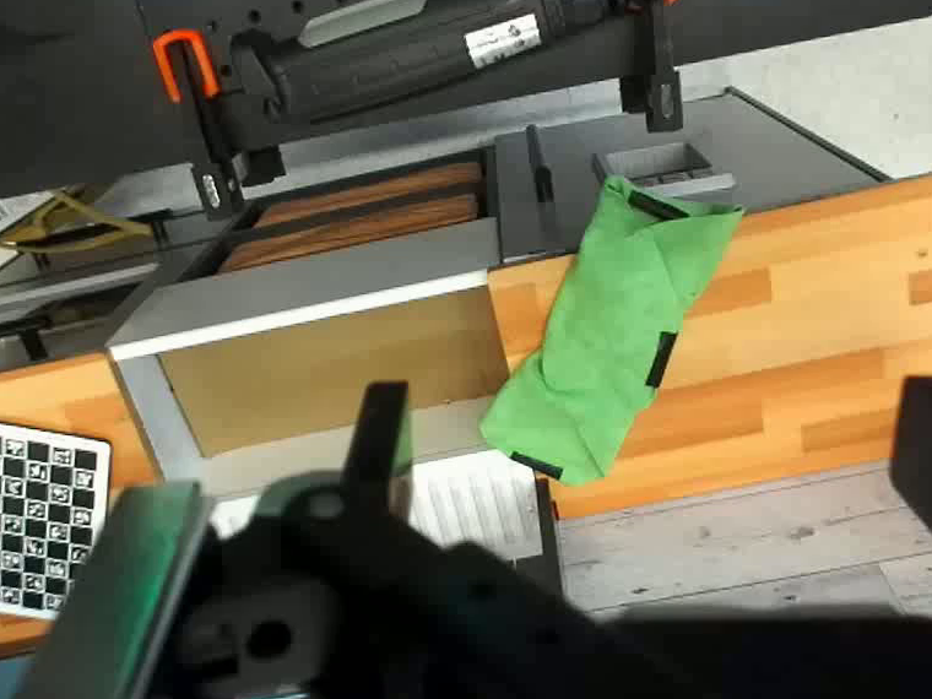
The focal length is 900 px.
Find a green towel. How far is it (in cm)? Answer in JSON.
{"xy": [569, 404], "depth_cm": 76.1}
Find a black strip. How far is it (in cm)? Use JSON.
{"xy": [667, 336], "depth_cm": 73.5}
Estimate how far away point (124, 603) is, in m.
0.09
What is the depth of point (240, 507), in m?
0.81
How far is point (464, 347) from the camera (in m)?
0.85
